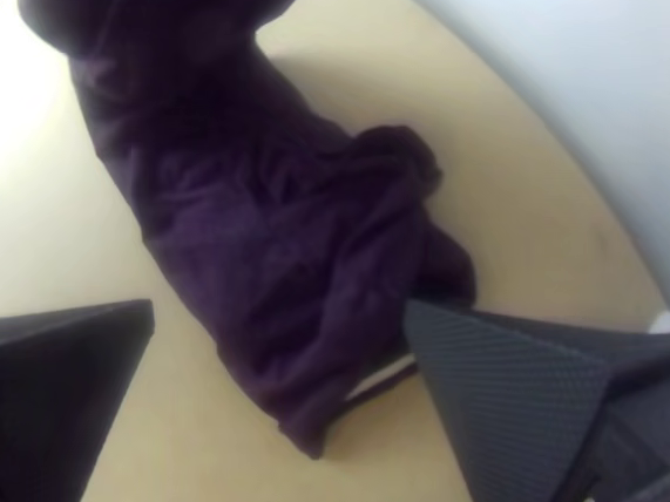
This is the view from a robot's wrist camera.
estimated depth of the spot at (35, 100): 0.306 m
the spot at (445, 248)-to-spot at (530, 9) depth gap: 0.082 m
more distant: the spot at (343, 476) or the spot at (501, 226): The spot at (501, 226)
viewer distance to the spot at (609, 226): 0.366 m
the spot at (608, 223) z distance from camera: 0.366 m
